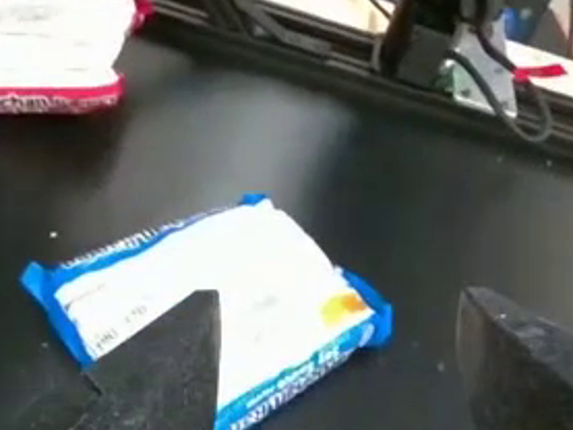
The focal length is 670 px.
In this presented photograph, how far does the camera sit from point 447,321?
1.205 ft

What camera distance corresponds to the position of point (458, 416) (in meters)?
0.324

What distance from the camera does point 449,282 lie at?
389 mm

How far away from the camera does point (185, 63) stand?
1.613 ft

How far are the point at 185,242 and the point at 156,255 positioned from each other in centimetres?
1.6

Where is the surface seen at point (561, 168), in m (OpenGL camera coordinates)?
(0.207, 0.035, -0.505)

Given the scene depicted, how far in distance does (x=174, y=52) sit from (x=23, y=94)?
144 mm

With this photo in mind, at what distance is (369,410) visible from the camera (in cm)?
31.5

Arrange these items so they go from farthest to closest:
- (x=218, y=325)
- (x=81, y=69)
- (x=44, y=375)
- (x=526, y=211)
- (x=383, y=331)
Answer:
1. (x=526, y=211)
2. (x=81, y=69)
3. (x=383, y=331)
4. (x=44, y=375)
5. (x=218, y=325)

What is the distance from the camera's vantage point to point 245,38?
0.506m

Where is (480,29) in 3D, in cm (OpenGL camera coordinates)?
(13.9, 13.2, -47.8)

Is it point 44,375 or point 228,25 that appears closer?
point 44,375

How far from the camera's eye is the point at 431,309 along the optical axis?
371 mm

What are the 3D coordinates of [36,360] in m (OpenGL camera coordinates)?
(-0.109, -0.064, -0.295)

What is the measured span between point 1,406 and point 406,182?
0.280 meters

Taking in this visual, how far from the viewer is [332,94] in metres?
0.506

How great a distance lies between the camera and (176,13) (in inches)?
19.87

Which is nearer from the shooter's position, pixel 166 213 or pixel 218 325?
pixel 218 325

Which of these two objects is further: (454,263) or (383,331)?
(454,263)

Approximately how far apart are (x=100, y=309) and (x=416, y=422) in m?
0.155

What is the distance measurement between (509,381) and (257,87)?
1.381ft

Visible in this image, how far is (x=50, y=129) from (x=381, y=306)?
225mm

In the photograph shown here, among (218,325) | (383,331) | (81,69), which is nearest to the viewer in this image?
(218,325)
